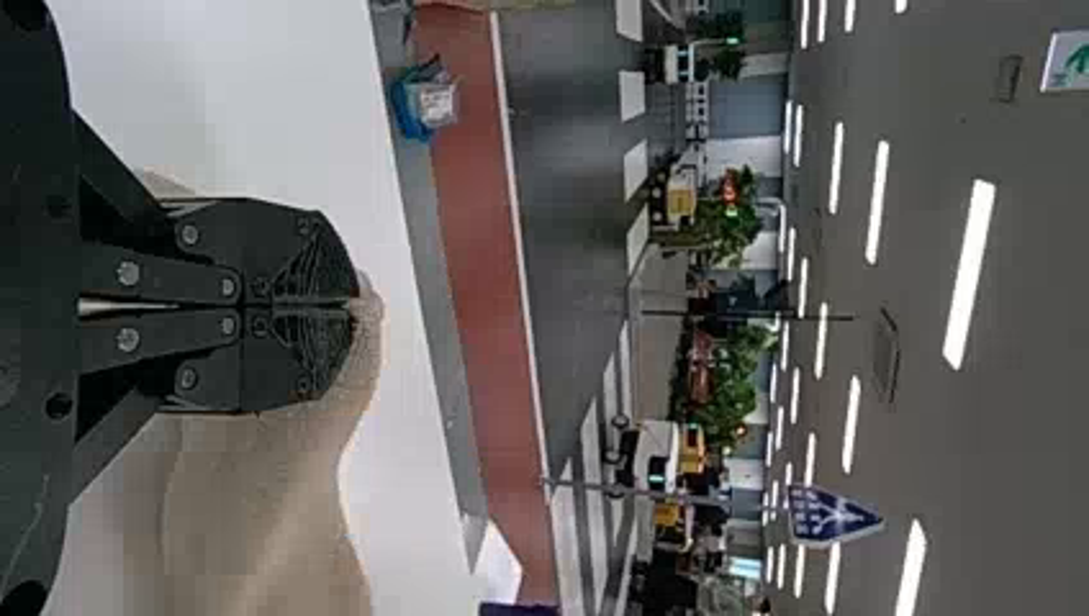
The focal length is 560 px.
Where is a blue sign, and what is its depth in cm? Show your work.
Position in the image: (830, 519)
Edge pixels: (792, 515), (877, 515)
Size in the image = 877 − 792 = 85 px
Actual size ≈ 44.8 cm
Distance from the camera = focal length × actual size / size in the image = 560 × 44.8 / 85 = 295.2 cm
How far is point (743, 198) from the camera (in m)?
9.342
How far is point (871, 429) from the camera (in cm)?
577.2
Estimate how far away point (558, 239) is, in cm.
402.9
